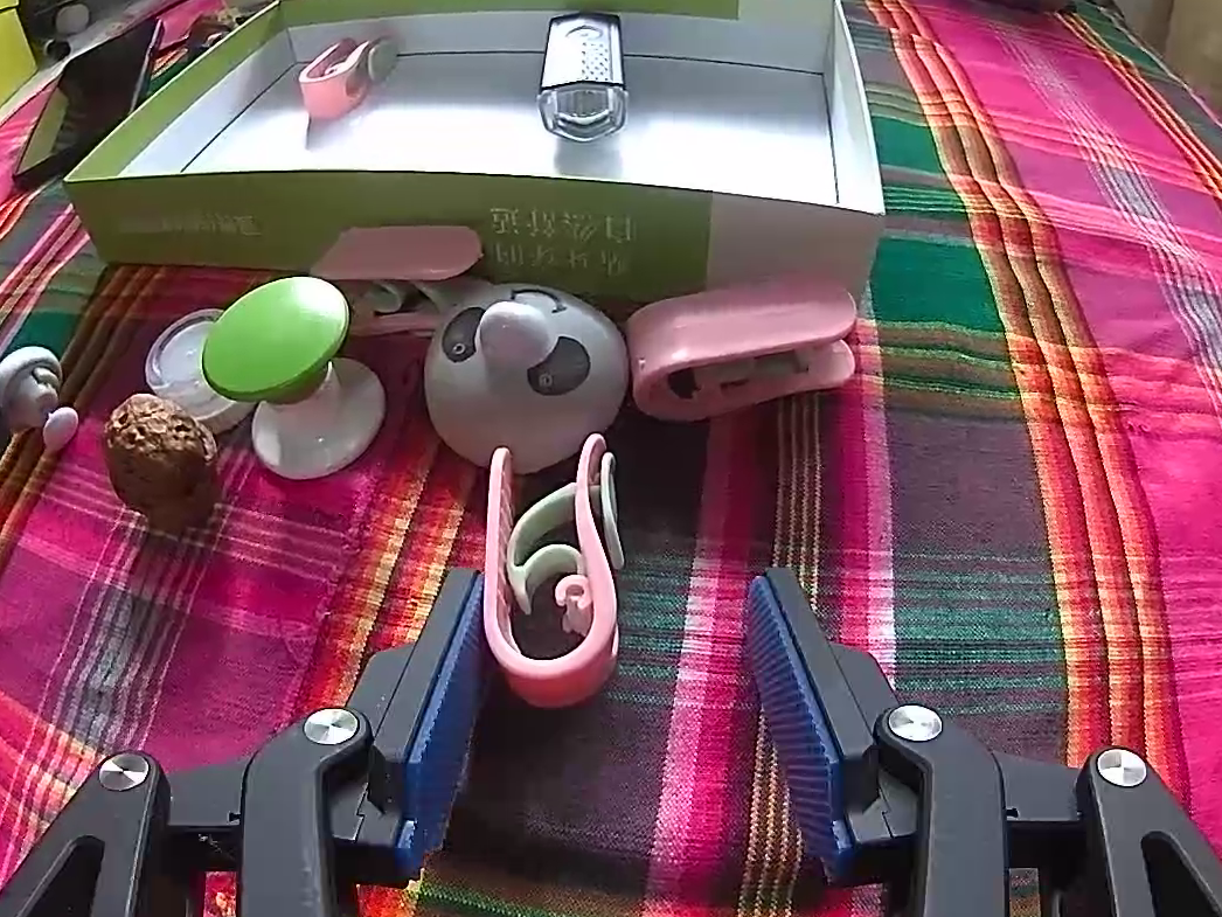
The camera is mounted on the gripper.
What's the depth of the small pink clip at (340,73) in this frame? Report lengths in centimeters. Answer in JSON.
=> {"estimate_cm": 23.5}
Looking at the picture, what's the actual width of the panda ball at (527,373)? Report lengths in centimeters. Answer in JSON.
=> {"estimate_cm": 4.3}
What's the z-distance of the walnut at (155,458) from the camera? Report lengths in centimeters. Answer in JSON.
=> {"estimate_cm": 12.2}
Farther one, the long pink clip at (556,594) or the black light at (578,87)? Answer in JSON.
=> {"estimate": "black light"}
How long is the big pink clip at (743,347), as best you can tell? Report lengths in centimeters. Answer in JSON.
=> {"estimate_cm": 4.6}
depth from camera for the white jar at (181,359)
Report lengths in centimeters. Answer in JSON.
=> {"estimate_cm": 14.9}
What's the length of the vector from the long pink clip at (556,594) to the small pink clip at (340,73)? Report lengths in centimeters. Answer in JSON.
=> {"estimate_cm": 21.8}
